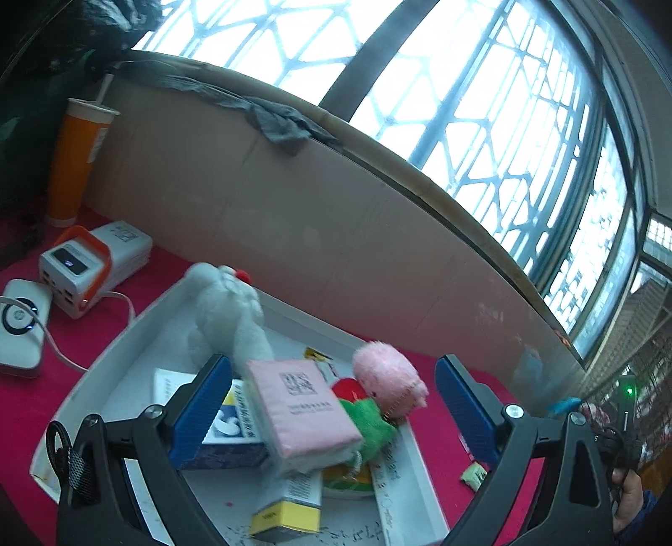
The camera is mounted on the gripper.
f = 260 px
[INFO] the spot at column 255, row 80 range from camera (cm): 28
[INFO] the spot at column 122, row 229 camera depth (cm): 23
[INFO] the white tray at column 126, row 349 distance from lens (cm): 14
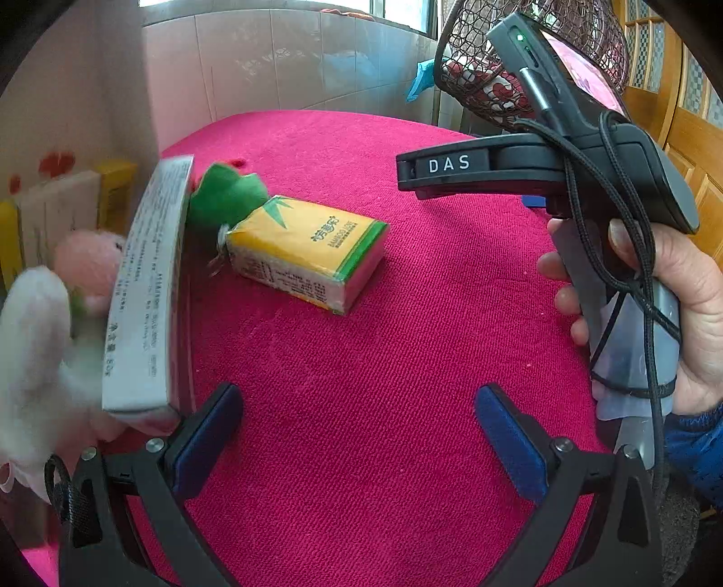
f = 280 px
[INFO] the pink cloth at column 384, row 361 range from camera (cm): 12
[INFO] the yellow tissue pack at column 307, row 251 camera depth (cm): 13
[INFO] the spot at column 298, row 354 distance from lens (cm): 12
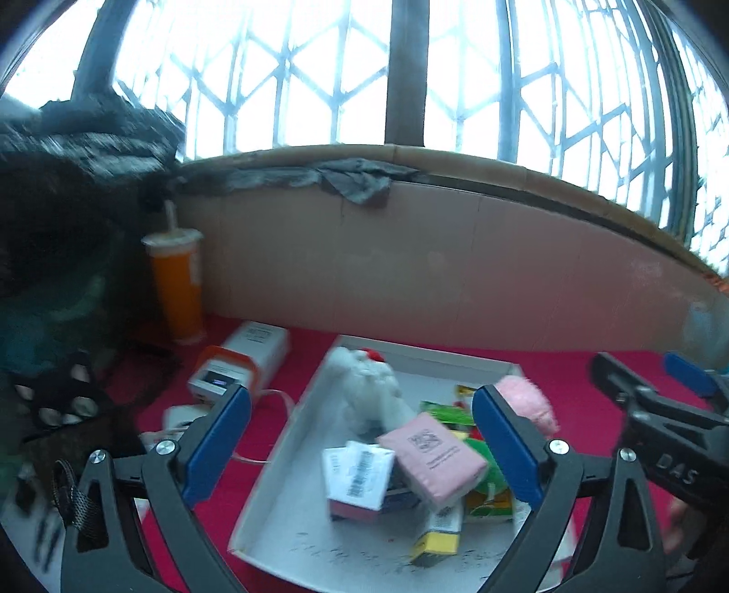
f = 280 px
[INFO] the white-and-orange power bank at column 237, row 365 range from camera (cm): 29
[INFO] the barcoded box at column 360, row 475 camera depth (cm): 15
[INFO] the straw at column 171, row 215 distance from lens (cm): 33
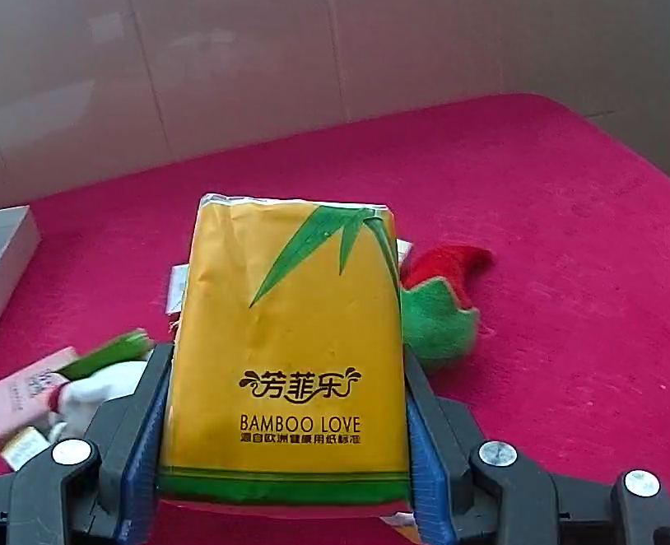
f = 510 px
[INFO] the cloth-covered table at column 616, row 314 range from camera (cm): 29
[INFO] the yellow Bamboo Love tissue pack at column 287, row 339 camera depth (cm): 10
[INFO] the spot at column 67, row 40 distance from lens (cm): 41
